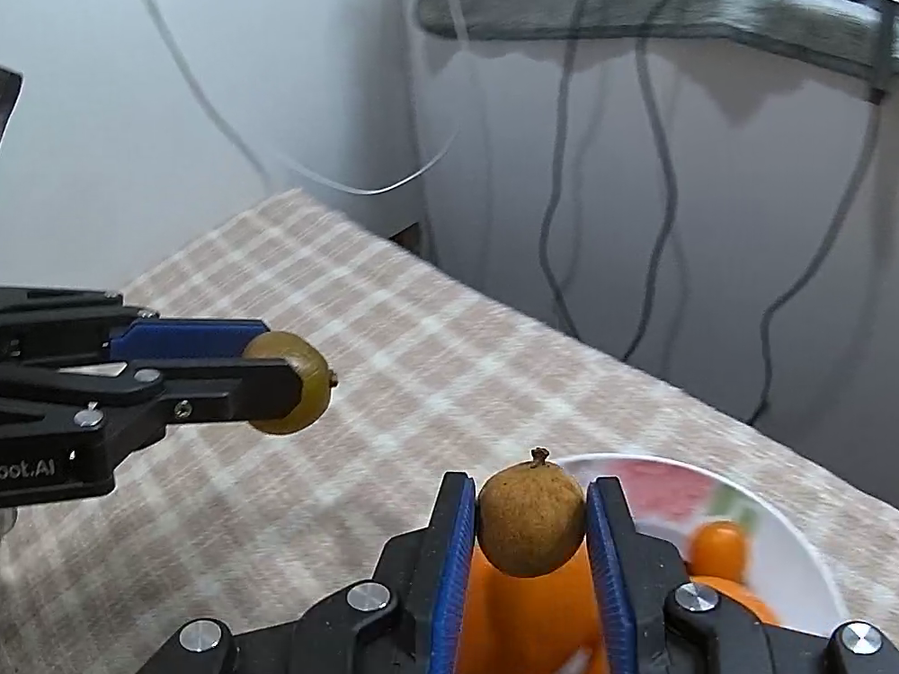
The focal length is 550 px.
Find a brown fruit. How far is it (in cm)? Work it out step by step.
Location: (532, 504)
Endpoints: (501, 470), (561, 566)
Span in pixels = sqrt((561 - 501)^2 + (566 - 470)^2) = 113 px
Physical span: about 2.6 cm
Distance from the camera = focal length * physical span / span in pixels = 550 * 2.6 / 113 = 12.7 cm
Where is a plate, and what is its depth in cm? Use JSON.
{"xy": [667, 496], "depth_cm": 22.0}
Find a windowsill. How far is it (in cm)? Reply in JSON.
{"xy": [768, 5], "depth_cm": 27.7}
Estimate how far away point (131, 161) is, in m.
0.353
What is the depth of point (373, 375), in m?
0.308
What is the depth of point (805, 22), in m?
0.269
